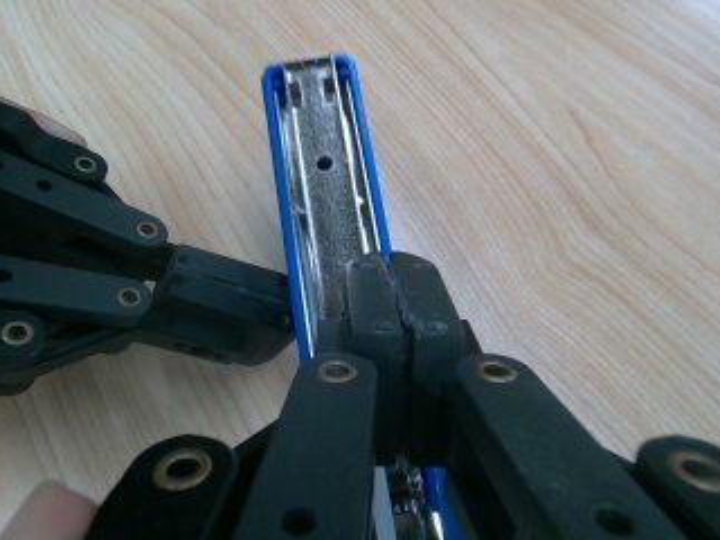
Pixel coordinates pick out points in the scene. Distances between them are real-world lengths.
The point at x=406, y=511 and the point at x=401, y=453 are 14 millimeters apart.
The point at x=406, y=511 is at a depth of 87 millimeters.
As the crow flies, the point at x=374, y=349 to the point at x=673, y=399 is 112 millimeters.
The distance between the lens and the point at x=77, y=154 is 116 millimeters.
